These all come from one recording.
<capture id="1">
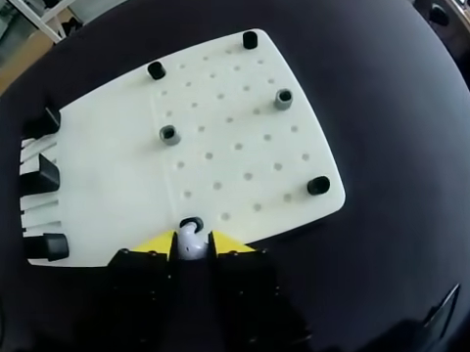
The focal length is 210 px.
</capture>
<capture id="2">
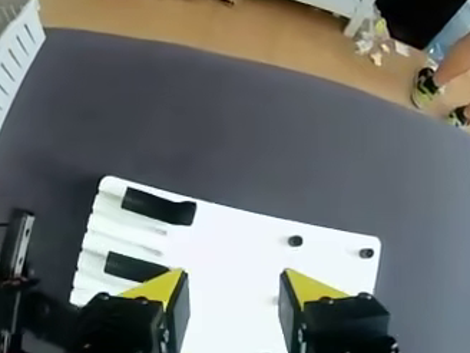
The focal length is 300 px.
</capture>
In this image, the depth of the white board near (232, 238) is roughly 0.282m.
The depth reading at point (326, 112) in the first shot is 0.141m.
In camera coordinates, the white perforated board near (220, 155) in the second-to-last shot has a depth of 0.133m.
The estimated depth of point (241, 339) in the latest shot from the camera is 0.257m.
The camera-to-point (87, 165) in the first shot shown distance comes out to 0.137m.
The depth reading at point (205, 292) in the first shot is 0.123m.
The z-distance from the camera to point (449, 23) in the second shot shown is 1.114m.
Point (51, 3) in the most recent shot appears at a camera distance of 1.248m.
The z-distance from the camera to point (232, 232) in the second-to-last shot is 0.125m.
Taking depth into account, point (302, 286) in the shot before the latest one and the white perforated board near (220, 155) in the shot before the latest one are 0.106m apart.
